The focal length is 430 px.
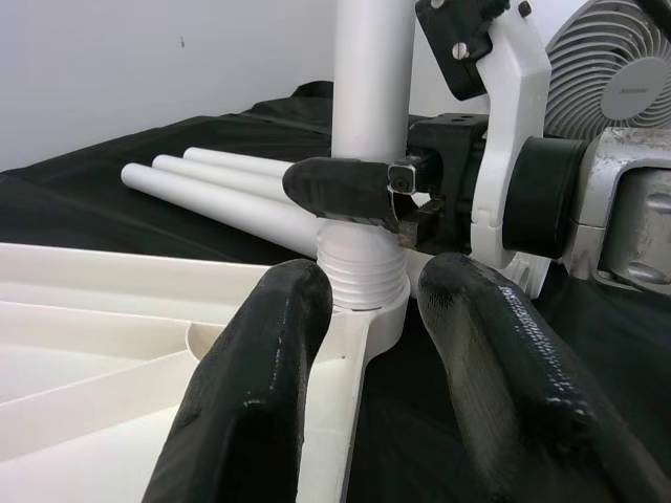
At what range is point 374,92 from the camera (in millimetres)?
184

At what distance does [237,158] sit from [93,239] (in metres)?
0.137

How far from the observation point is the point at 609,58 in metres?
0.449

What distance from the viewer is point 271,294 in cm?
7.8

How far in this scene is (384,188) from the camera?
16.8cm

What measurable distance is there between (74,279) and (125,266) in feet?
0.129

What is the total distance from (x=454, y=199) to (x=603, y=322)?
0.487 ft

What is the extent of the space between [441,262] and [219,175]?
0.308 m

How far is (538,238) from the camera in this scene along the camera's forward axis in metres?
0.153

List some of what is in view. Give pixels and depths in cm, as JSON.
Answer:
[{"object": "corner socket", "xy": [387, 320], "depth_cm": 21.4}]

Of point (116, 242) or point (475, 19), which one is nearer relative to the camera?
point (475, 19)

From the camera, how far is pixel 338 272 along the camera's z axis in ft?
0.692

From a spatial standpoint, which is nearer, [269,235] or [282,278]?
[282,278]

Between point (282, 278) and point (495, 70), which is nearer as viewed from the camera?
point (282, 278)

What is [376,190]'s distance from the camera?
171 millimetres

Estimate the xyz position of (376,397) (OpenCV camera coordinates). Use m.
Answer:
(0.017, 0.069, 0.198)

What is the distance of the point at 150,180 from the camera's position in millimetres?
389

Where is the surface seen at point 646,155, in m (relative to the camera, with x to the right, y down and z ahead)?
(0.095, -0.029, 0.132)
